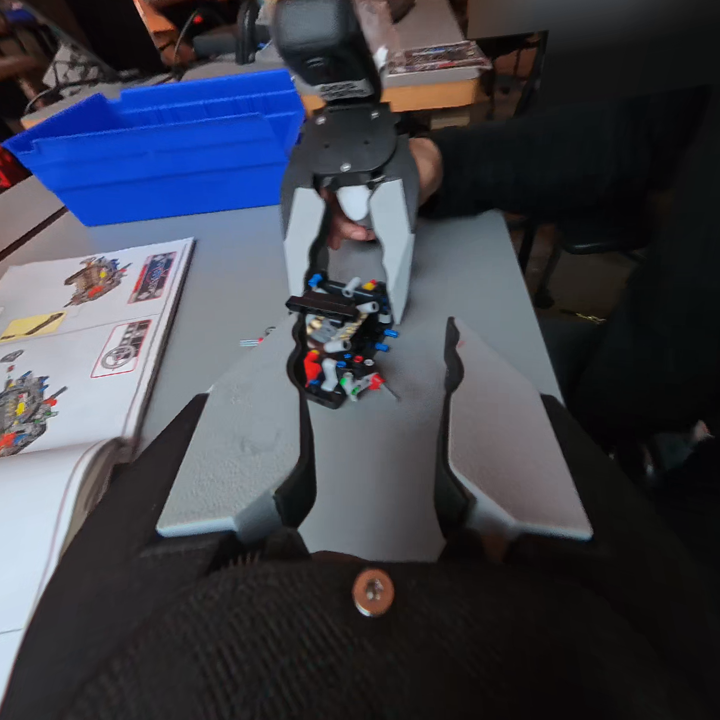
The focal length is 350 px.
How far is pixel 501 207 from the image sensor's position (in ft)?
1.160

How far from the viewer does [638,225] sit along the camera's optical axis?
1.099 feet

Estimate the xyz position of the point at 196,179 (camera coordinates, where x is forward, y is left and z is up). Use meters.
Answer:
(0.409, 0.188, 0.211)

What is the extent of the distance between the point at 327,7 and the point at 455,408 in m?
0.205

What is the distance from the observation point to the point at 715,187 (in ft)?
0.542

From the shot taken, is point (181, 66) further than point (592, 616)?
Yes

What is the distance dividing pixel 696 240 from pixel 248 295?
0.319 meters

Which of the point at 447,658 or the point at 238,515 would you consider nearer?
the point at 447,658

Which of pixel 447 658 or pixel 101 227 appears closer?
pixel 447 658

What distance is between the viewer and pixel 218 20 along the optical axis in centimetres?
313.8

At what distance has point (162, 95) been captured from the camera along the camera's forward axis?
0.508 m

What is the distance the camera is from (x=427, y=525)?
0.591 ft

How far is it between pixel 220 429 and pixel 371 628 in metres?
0.053

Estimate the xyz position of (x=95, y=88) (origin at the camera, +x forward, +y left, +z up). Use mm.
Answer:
(690, 512, 530)

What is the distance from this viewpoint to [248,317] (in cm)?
30.4

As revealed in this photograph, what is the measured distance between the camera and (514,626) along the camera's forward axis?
4.6 cm

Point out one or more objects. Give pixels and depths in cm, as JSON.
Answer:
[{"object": "blue bin", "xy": [156, 146], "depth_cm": 37.9}, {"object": "assembly", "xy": [344, 348], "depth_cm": 21.9}, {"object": "open instruction book", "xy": [76, 339], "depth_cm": 30.9}]

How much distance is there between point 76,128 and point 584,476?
2.168ft
